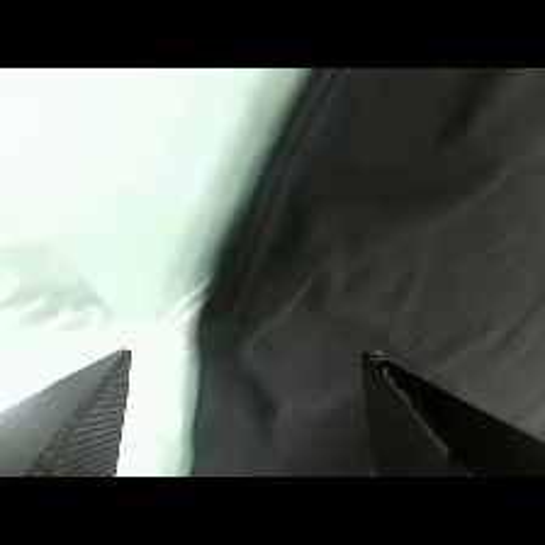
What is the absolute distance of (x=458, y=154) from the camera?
26.2 cm

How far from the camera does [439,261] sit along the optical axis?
11.86 inches

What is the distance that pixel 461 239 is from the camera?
0.994 ft

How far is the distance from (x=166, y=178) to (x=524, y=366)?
40.2cm

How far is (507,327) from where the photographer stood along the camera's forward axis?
405mm

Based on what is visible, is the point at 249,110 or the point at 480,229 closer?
the point at 249,110

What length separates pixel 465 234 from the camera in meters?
0.303

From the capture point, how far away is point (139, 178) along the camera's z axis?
17.0 cm

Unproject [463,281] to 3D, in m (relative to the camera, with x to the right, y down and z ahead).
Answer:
(0.118, -0.001, 0.330)

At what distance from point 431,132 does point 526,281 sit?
18.7 centimetres

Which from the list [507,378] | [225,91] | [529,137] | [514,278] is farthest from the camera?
[507,378]

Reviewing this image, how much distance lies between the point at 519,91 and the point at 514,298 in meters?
0.164

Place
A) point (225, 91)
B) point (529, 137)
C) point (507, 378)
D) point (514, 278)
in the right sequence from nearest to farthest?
point (225, 91) → point (529, 137) → point (514, 278) → point (507, 378)

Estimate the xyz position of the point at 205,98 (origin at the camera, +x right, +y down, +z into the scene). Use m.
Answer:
(-0.014, -0.053, 0.169)

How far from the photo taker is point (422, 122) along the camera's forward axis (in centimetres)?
23.4

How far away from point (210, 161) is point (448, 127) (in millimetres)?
119

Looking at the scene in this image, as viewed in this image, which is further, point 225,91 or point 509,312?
point 509,312

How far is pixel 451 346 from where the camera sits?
1.198ft

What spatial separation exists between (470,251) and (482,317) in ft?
0.242

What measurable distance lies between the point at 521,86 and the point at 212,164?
0.164 m

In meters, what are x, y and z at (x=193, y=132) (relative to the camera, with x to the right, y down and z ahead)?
(-0.018, -0.044, 0.173)

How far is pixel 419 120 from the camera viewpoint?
23.3 cm
